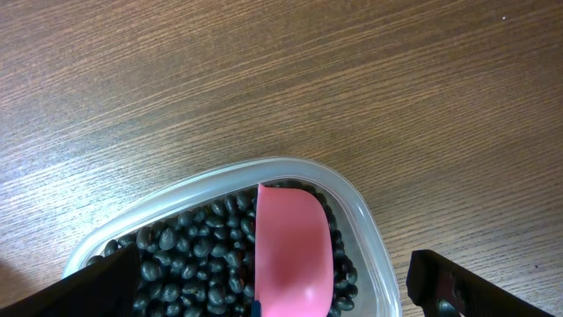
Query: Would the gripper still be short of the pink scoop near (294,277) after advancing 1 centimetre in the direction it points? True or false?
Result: True.
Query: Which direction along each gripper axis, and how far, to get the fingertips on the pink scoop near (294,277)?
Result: Right: 0.007 metres, then down: 0.030 metres, then forward: 0.021 metres.
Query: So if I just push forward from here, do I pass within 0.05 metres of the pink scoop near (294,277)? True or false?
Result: True.
